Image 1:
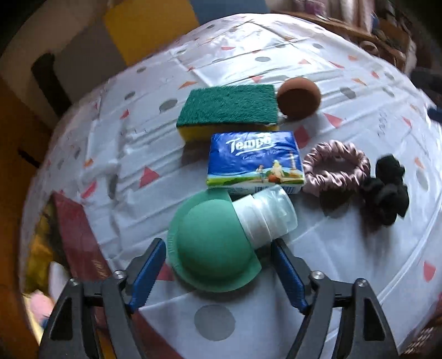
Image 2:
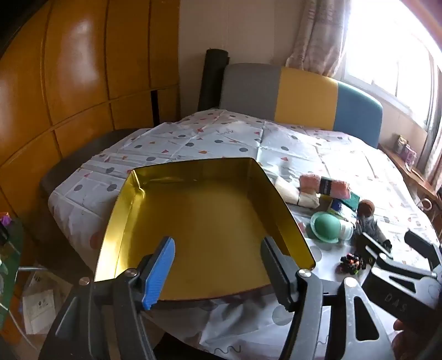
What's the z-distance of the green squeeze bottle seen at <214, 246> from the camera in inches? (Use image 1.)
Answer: The camera is separated from the green squeeze bottle seen at <214, 246> by 3.8 inches.
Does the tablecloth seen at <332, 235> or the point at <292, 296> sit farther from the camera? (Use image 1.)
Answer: Between the tablecloth seen at <332, 235> and the point at <292, 296>, the more distant from the lens is the tablecloth seen at <332, 235>.
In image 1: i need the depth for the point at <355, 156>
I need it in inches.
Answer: The camera sees the point at <355, 156> at a depth of 5.0 inches.
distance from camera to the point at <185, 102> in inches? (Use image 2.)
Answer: The camera depth at the point at <185, 102> is 55.8 inches.
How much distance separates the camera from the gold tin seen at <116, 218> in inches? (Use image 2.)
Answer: In camera coordinates, the gold tin seen at <116, 218> has a depth of 9.8 inches.
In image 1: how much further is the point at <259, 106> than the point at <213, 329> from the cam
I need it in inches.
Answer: The point at <259, 106> sits deeper in the scene than the point at <213, 329>, by 2.5 inches.
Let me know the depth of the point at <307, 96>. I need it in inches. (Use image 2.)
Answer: The camera's distance to the point at <307, 96> comes out to 31.5 inches.
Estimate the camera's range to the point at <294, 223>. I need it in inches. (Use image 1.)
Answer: The range from the camera to the point at <294, 223> is 4.0 inches.
